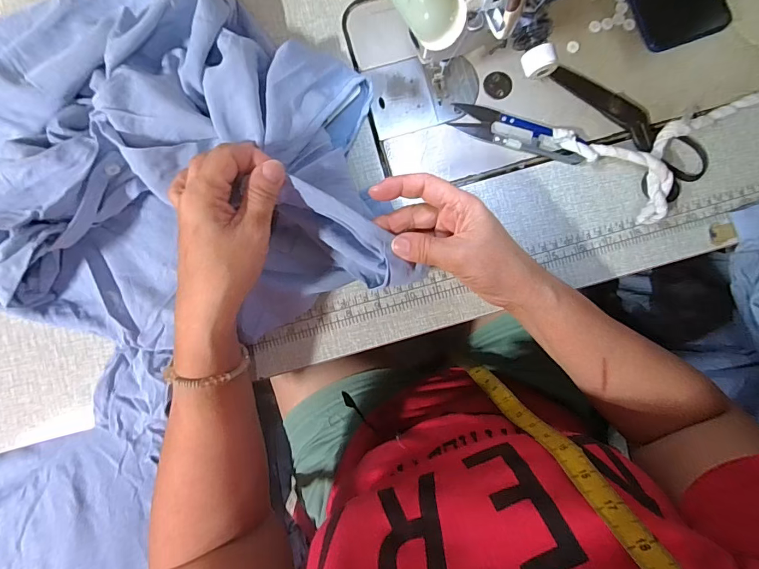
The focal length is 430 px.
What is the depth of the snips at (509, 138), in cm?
36.5
